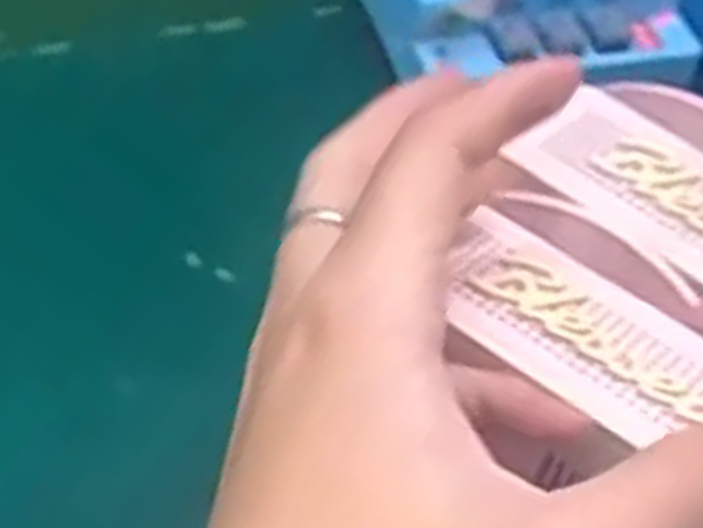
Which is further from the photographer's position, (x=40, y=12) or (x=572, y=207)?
(x=40, y=12)

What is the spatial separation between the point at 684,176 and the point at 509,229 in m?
0.049

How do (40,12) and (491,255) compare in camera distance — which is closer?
(491,255)

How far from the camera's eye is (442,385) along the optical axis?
9.03 inches

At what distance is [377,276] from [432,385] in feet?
0.072

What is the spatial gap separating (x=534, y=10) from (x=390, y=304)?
27.2cm

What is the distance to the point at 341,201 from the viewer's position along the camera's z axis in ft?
0.894

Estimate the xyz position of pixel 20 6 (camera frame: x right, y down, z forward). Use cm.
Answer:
(-18.9, -14.7, 76.7)

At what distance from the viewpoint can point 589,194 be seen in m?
0.330

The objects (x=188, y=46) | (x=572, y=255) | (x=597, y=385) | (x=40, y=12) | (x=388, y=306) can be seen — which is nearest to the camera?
(x=388, y=306)

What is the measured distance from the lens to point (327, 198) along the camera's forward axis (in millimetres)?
271

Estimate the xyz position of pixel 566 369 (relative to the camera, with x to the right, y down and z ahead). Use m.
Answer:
(0.045, 0.022, 0.289)

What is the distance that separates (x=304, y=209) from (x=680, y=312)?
0.305 ft

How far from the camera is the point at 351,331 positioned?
0.229 m

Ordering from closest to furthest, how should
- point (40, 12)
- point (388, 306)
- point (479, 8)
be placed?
point (388, 306) → point (479, 8) → point (40, 12)

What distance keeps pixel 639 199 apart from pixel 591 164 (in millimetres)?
15

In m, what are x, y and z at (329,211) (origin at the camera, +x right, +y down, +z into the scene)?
(-0.004, -0.010, 0.270)

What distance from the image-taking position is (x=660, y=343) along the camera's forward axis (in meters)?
0.298

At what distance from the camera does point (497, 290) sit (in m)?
0.303

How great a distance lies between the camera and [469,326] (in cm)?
29.6

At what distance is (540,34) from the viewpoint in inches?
18.98

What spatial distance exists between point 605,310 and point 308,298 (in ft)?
0.296
